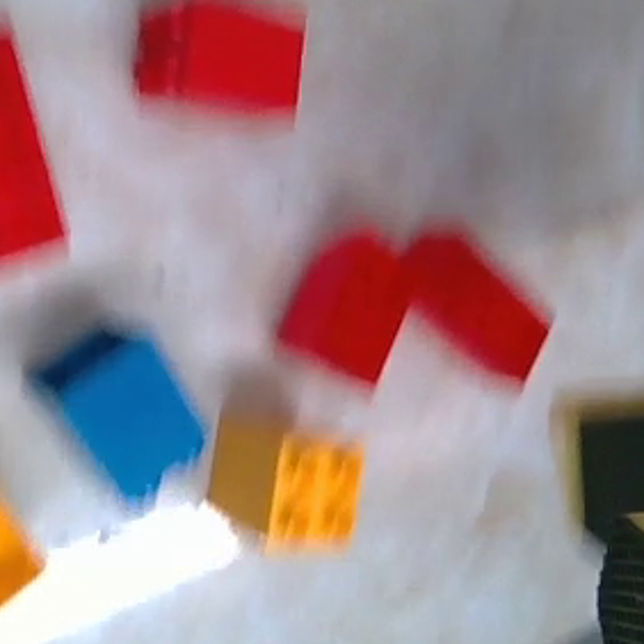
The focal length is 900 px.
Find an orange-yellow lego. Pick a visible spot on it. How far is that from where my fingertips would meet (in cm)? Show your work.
Where the fingertips would meet: at (275, 554), depth ≈ 9.4 cm
Orange-yellow lego: at (286, 483), depth ≈ 26.4 cm
Ahead = object depth - fingertip depth = 26.4 - 9.4 = 17.0 cm
Right of the fingertips ≈ 0.5 cm
Down from the fingertips ≈ 4.1 cm
Total distance = √(ahead² + right² + down²) = √(17.0² + 0.5² + 4.1²) = 17.5 cm
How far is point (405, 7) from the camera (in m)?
0.334
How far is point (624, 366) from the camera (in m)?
0.404
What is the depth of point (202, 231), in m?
0.291
